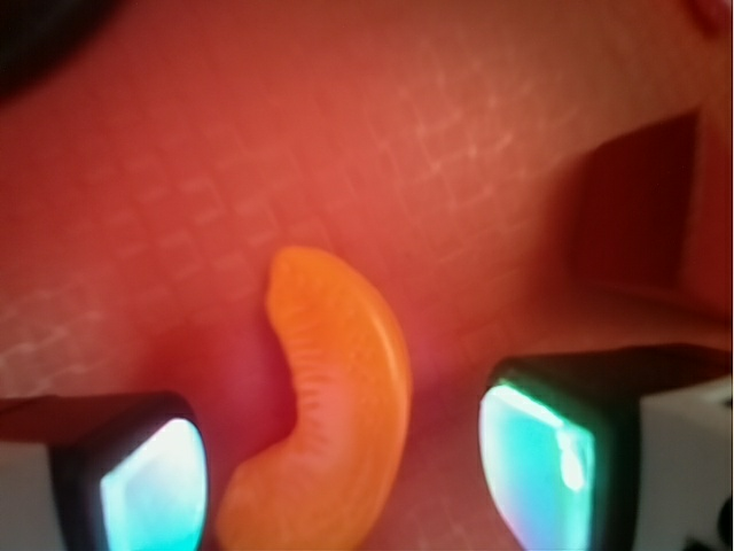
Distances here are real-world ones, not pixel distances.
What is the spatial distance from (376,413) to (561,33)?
0.09 meters

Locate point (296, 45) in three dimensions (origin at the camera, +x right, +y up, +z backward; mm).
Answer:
(-11, 48, -76)

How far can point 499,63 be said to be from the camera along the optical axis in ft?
0.26

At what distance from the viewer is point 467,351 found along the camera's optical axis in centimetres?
7.8

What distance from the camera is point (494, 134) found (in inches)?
3.11

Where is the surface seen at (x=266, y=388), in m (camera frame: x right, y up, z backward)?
(-0.016, -0.021, -0.075)

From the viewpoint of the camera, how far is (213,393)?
74 mm

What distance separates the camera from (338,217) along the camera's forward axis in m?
0.08

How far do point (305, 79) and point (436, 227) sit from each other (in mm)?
40

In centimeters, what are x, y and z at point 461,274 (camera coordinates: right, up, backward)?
(2.3, 0.1, -7.8)

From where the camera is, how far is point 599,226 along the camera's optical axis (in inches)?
2.89

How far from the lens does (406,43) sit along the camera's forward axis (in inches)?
3.05

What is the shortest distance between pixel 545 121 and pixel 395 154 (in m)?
0.04

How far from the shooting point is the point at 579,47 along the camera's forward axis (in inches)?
3.19

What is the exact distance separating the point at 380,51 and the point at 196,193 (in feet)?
0.16

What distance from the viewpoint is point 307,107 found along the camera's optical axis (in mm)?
76

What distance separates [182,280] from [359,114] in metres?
0.05
